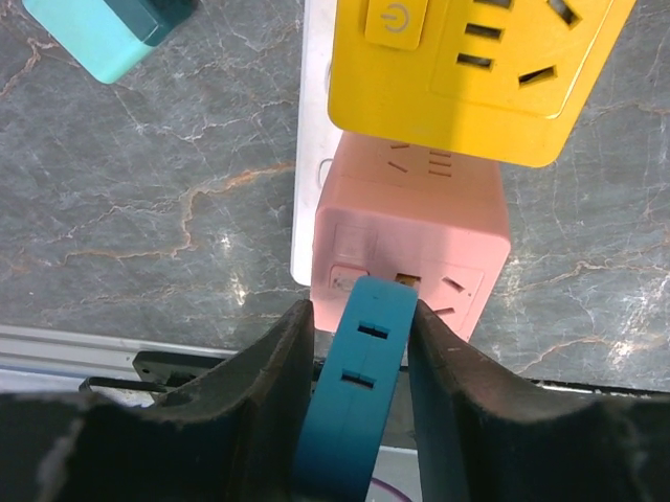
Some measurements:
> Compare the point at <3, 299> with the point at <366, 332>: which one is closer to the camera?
the point at <366, 332>
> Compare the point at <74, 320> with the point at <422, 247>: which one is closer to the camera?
the point at <422, 247>
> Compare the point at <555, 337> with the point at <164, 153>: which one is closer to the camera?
the point at <164, 153>
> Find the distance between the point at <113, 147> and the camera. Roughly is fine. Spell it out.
twenty-four centimetres
